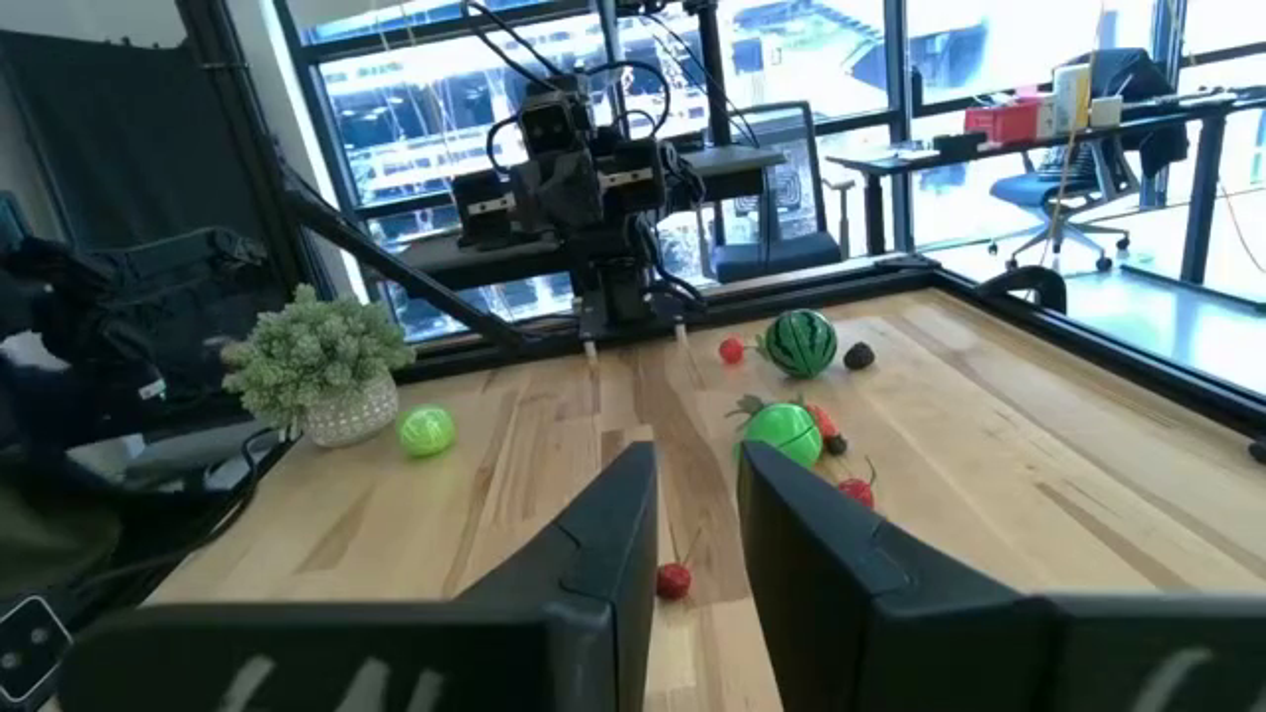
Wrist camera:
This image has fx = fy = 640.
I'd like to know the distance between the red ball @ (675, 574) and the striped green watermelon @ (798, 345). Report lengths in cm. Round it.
roughly 28 cm
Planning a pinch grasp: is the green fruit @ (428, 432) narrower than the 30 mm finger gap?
no
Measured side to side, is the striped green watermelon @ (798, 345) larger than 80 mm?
no
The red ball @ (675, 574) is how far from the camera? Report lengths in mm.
roughly 351 mm
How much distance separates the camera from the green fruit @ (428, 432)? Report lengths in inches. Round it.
roughly 22 in
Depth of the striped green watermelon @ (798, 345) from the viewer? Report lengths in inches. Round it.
roughly 22 in
